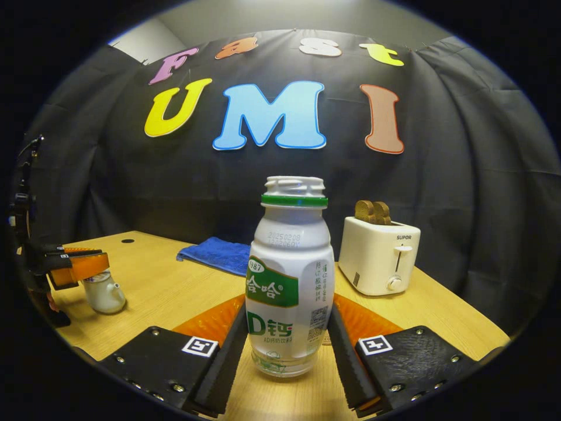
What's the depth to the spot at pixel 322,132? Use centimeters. 49.3 centimeters or so.
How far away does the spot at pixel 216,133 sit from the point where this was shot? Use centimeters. Roughly 52.5 centimeters.
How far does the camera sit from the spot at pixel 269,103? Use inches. Approximately 19.7 inches.
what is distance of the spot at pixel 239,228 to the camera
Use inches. About 22.2 inches from the camera.
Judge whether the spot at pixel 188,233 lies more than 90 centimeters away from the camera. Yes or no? No.
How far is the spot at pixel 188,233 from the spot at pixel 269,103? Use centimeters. The distance is about 56.2 centimeters.
